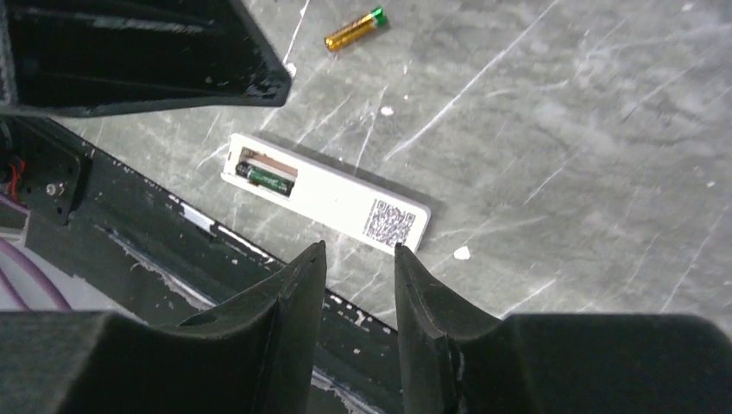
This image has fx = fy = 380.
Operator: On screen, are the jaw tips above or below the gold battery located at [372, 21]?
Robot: below
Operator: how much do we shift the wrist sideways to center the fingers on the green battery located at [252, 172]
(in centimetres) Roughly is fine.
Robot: 8 cm to the left
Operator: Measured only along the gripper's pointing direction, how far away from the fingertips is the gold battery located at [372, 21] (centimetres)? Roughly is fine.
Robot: 16 cm
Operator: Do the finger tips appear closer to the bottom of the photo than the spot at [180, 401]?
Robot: nope
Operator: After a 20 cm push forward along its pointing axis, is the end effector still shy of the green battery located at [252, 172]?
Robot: nope
